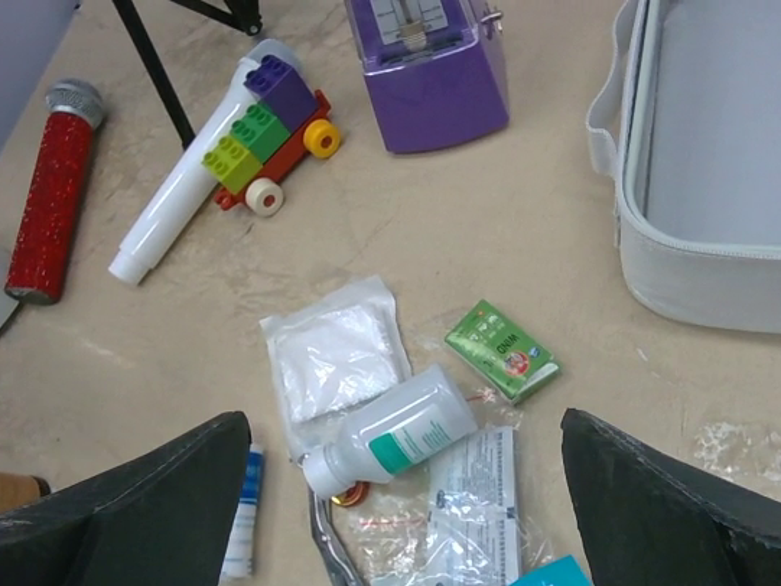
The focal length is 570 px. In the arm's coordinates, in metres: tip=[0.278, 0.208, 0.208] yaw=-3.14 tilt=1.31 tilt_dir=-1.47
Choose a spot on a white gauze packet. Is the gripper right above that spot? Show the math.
White gauze packet: at (335, 352)
Spot straight below the gripper: (520, 516)
Error right in the image ≈ -0.108 m
Error up in the image ≈ 0.106 m
Image right, in the arm's axes = (cos(yaw), sin(yaw)) = (cos(-3.14), sin(-3.14)) = (-1.000, -0.002)
Image up, in the arm's axes = (-sin(yaw), cos(yaw)) = (0.002, -1.000)
Move = error right × image right + error up × image up = -0.108 × (-1.000, -0.002) + 0.106 × (0.002, -1.000) = (0.108, -0.106) m
Target = tip + move = (0.278, 0.208) + (0.108, -0.106) = (0.386, 0.102) m
Length of the move = √(0.108² + (-0.106)²) = 0.151 m
Lined up (within 0.02 m)? 0.151 ≥ 0.02, so no
